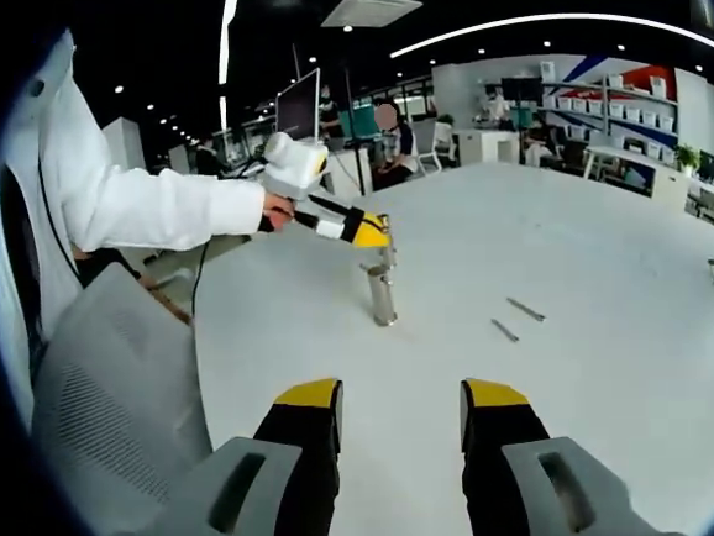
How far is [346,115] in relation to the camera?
70.28 inches

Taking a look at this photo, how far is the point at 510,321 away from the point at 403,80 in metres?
5.937

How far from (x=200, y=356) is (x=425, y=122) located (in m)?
2.910

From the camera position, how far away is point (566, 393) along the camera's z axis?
0.487ft

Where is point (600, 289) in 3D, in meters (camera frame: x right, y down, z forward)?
(0.312, 0.029, 0.228)

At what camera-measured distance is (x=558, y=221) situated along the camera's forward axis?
40.4cm

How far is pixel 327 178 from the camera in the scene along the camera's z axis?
2177mm

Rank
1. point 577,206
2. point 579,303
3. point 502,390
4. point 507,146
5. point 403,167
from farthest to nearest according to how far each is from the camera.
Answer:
1. point 507,146
2. point 403,167
3. point 577,206
4. point 579,303
5. point 502,390

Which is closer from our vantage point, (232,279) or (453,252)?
(453,252)

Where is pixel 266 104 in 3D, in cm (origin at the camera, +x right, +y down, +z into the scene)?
(-182.4, -308.3, 409.4)

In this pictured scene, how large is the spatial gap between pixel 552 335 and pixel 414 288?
179 mm

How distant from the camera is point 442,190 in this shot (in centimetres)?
67.2

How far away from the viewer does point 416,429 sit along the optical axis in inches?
6.71

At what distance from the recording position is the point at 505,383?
18.1 centimetres

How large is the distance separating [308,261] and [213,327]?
19.8 centimetres

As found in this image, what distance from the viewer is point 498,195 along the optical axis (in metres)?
0.580

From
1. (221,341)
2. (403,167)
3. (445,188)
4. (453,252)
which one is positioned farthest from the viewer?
(403,167)

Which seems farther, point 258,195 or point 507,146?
point 507,146

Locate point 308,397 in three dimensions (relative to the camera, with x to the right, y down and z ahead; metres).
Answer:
(-0.020, 0.049, 0.091)

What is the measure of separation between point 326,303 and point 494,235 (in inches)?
11.84

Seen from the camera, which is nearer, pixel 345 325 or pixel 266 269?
pixel 345 325

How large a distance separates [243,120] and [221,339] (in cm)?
520.2

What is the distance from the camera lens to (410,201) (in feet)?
2.078
